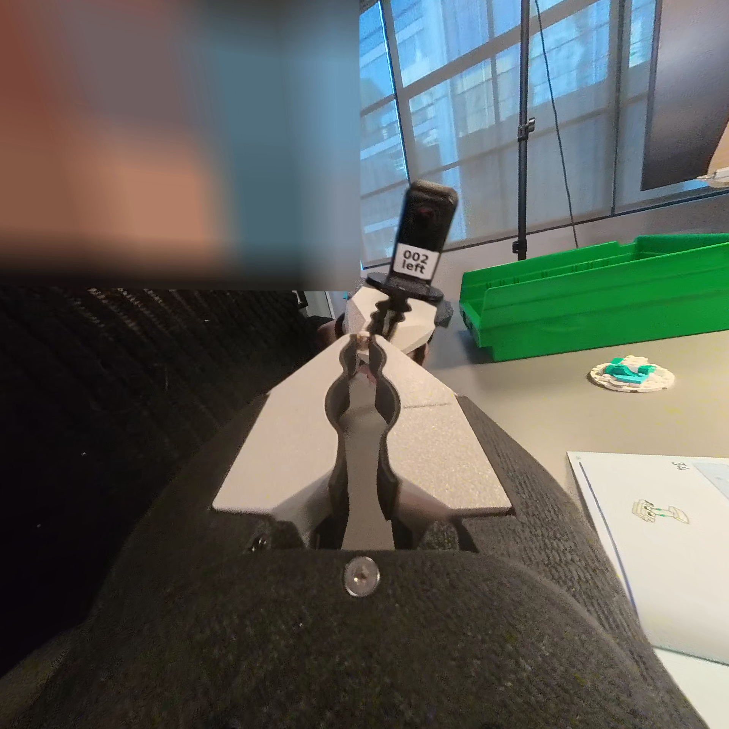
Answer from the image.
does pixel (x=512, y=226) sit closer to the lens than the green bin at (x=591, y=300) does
nope

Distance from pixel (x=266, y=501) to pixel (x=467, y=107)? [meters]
3.321m

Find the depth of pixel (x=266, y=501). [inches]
2.6in

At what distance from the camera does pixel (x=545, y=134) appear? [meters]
2.301m

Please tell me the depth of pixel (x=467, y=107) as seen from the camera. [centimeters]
247.8cm

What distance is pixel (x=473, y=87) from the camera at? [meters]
2.414m

